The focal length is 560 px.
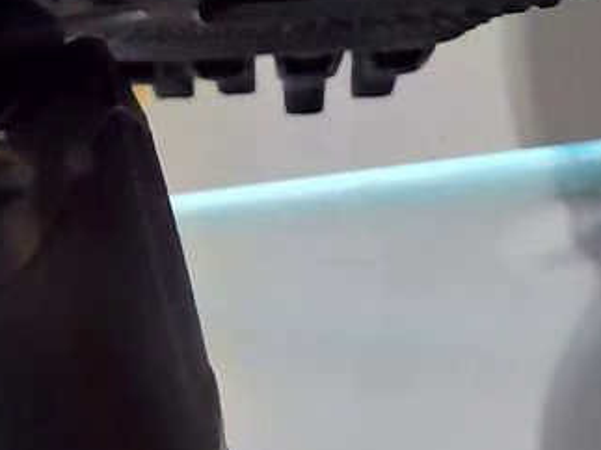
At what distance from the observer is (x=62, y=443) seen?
59 millimetres

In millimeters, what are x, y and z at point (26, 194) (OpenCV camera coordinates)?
(-26, -3, 50)

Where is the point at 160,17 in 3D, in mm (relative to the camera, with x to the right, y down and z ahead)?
(-19, -28, 72)

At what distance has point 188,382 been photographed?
73mm

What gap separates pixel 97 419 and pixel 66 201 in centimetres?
2.4

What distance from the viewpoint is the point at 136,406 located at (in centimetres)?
6.5

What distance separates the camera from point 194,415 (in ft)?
0.25

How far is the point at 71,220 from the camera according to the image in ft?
0.17

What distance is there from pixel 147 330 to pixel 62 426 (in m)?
0.01

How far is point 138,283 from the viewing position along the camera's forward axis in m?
0.06

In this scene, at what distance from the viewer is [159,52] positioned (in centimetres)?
8.8

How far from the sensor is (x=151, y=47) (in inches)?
3.30

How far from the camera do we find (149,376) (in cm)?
6.6

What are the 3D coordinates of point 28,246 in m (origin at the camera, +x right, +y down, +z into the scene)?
(-0.025, 0.002, 0.051)
